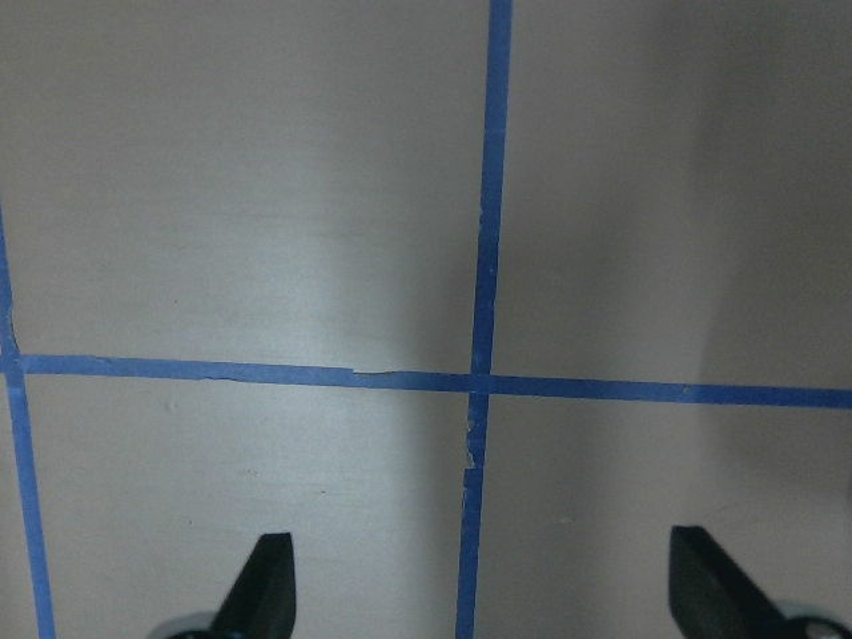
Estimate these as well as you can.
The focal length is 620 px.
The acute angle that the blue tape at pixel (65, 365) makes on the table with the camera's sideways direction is 2°.
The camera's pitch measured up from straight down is 13°.
